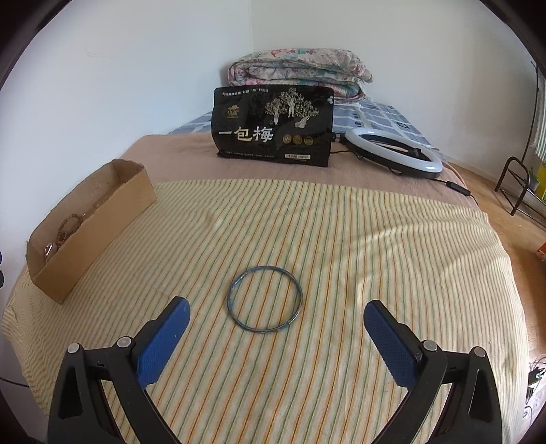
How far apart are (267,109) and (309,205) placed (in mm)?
207

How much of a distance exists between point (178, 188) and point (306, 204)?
218 millimetres

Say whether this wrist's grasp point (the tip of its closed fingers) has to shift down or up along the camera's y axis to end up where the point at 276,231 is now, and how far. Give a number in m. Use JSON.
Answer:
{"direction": "up", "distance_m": 0.044}

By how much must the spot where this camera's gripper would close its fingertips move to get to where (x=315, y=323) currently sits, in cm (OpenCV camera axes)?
(3.4, 3.8, 4.2)

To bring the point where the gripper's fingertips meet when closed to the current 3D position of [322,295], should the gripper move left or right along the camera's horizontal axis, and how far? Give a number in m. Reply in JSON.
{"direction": "right", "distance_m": 0.044}

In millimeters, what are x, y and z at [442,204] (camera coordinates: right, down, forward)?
(290, -59, 277)

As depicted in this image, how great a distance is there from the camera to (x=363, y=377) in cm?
13.2

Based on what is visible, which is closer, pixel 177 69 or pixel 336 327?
pixel 336 327

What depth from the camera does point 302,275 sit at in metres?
0.20

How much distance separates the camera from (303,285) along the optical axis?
0.20m

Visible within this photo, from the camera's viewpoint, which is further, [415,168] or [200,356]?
[415,168]

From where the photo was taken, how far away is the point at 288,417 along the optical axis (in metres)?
0.12

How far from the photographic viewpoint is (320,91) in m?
0.29

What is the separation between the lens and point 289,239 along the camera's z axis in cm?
23.8

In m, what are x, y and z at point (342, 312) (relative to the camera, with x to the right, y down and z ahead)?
(0.060, 0.068, 0.176)

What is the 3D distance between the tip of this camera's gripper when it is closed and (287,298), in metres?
0.06

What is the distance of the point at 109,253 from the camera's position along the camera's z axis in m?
0.23

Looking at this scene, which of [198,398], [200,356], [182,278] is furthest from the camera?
[182,278]

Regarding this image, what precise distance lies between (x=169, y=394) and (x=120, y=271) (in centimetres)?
16.5

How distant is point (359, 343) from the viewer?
154mm

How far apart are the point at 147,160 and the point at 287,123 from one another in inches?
14.56

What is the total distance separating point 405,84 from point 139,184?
1.63 m

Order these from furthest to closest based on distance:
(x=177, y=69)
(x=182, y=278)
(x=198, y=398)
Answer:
(x=177, y=69) → (x=182, y=278) → (x=198, y=398)

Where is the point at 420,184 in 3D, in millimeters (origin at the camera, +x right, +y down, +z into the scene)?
(281, -103, 327)

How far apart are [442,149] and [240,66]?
156.3 cm

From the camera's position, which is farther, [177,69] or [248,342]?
[177,69]

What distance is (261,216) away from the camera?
10.54 inches
